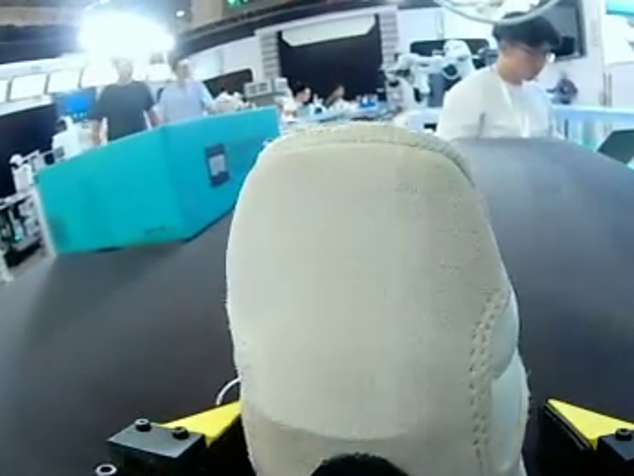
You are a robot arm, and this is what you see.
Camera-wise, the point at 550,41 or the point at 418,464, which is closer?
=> The point at 418,464.
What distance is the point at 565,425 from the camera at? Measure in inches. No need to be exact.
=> I'd say 3 in.
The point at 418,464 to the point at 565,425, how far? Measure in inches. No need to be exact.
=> Approximately 2 in.
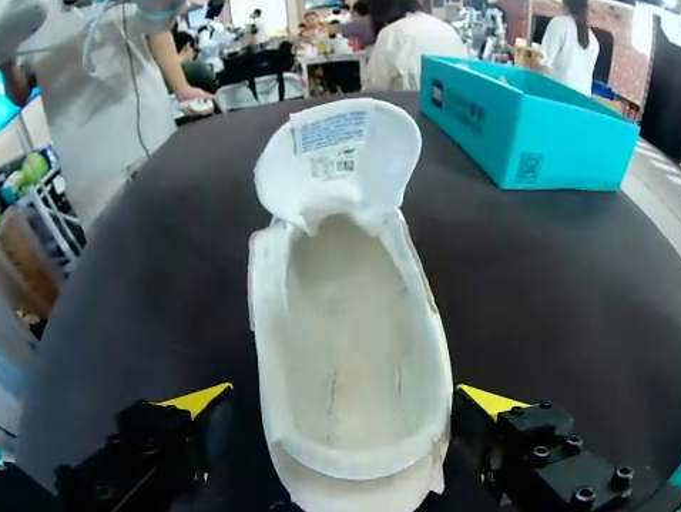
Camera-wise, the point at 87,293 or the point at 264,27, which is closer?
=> The point at 87,293.
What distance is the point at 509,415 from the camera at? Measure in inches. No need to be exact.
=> I'd say 3 in.
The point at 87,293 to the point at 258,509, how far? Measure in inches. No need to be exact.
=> Approximately 13 in.
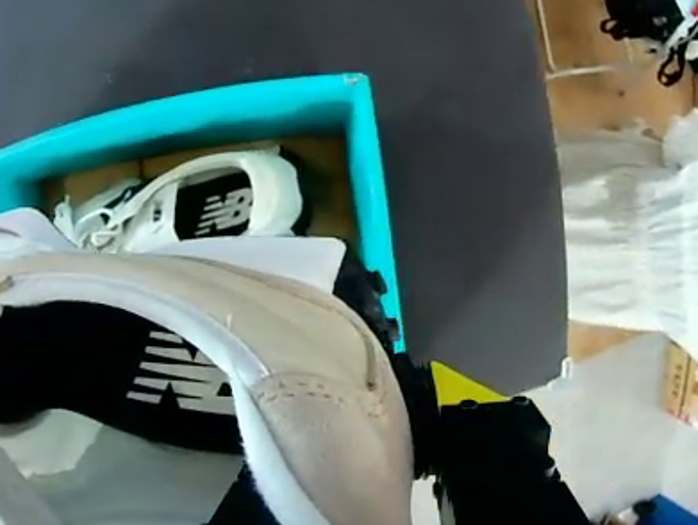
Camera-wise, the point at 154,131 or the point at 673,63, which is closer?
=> The point at 154,131.
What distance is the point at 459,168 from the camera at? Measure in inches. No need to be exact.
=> I'd say 14 in.
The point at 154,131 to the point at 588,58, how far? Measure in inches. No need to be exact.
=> Approximately 60 in.
